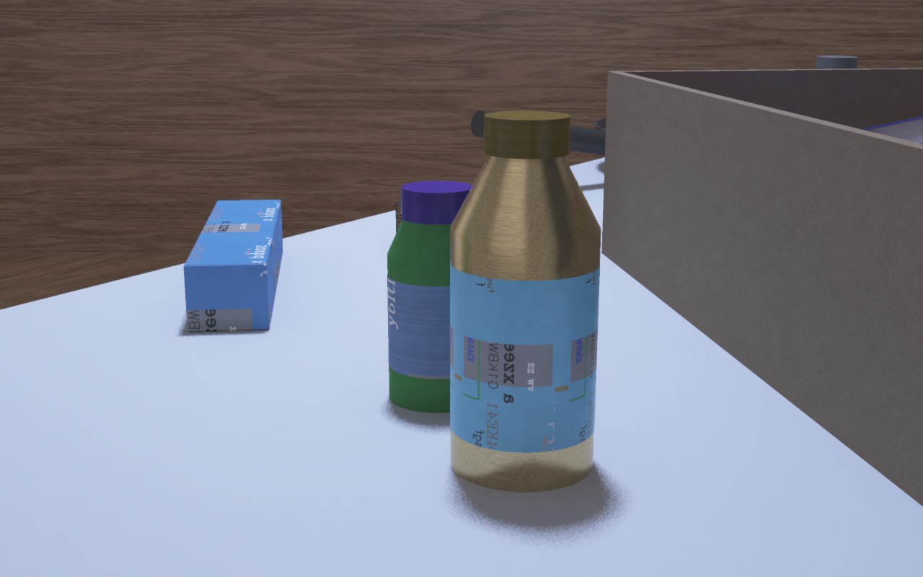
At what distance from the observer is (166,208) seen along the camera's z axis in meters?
4.359

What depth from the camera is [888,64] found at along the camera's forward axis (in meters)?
4.105

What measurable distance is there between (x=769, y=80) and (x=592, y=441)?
0.412m

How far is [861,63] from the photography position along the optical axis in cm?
410.8

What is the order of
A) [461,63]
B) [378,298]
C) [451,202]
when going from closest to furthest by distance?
[451,202] < [378,298] < [461,63]

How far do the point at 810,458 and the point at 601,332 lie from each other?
17.4 centimetres

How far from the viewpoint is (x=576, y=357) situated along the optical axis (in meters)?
0.398

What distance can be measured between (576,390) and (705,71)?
0.399 m

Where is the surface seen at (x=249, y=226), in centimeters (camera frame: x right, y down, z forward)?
(-12.4, -3.6, 67.2)

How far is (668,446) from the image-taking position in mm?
446

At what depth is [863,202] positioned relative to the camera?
0.426m

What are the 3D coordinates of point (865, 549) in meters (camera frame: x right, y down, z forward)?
(0.128, 0.083, 0.364)

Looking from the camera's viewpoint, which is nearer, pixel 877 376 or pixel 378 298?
pixel 877 376

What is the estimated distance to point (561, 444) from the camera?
403mm

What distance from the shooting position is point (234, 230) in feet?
2.171

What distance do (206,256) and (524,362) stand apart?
26.1 cm

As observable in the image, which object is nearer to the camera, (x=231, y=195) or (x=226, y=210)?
(x=226, y=210)
